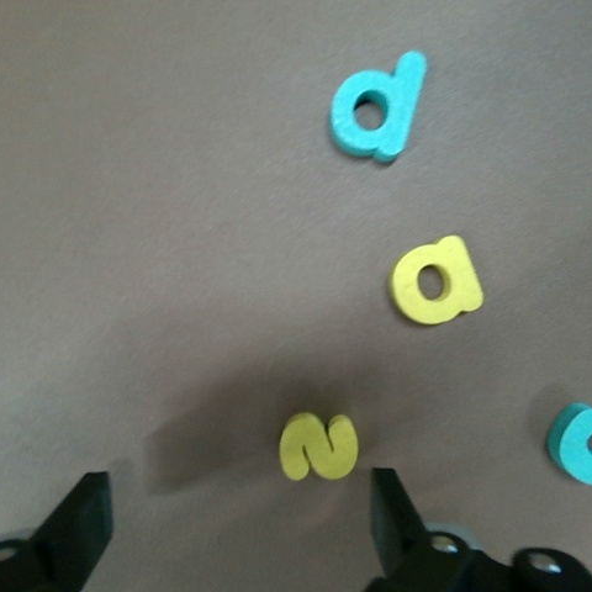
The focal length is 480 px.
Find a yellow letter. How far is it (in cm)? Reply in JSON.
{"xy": [448, 255], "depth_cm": 14.7}
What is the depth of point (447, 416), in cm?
15.7
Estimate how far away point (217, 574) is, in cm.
16.4
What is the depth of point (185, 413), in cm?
16.1
